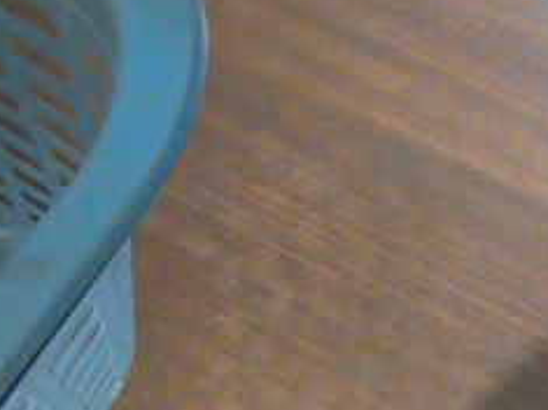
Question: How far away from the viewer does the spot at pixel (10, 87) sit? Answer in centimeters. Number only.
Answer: 28.4

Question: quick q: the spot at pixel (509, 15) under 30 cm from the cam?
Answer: No

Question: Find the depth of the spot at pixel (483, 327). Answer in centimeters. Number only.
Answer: 44.1

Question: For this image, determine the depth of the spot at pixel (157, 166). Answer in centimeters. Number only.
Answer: 15.8

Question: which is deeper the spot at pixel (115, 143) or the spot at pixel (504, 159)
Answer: spot at pixel (504, 159)

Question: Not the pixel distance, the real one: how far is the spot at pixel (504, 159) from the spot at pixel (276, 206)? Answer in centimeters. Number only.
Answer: 14.8

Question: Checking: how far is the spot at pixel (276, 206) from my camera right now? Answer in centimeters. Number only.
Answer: 47.1

